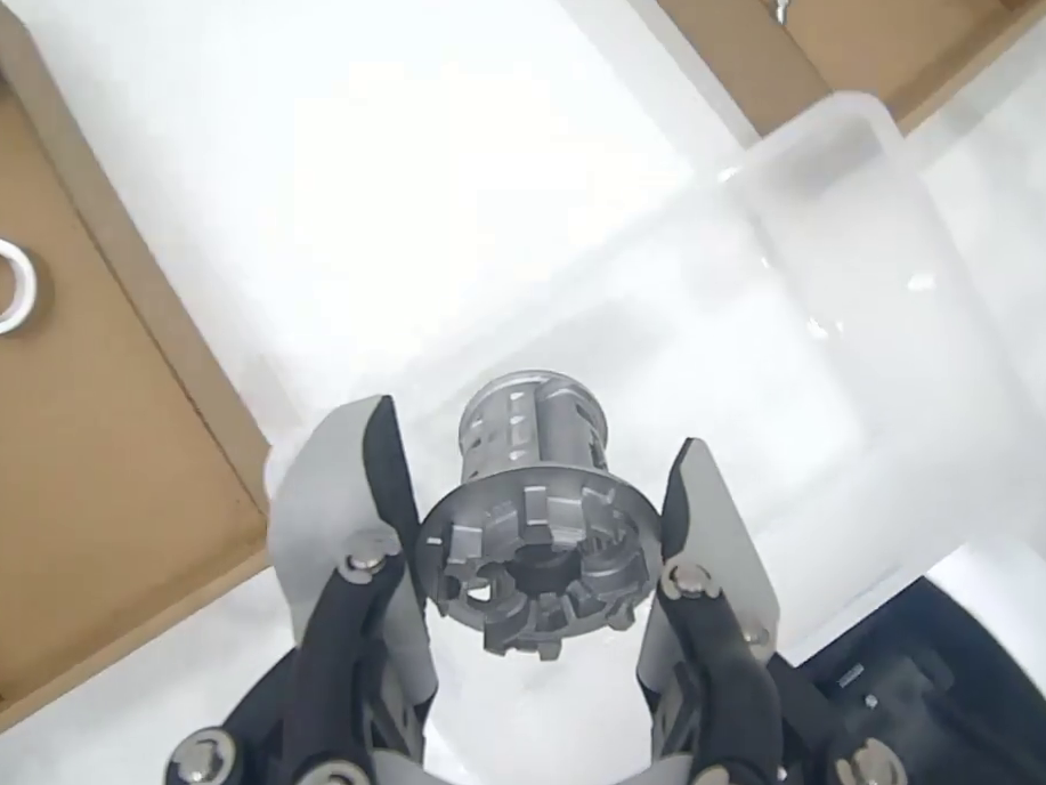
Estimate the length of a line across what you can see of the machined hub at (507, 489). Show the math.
Physical span ≈ 6.3 cm
Endpoints: (466, 410), (583, 633)
Span in pixels = sqrt((583 - 466)^2 + (633 - 410)^2) = 252 px
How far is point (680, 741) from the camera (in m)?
0.076
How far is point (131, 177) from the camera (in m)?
0.272
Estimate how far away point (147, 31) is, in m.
0.268
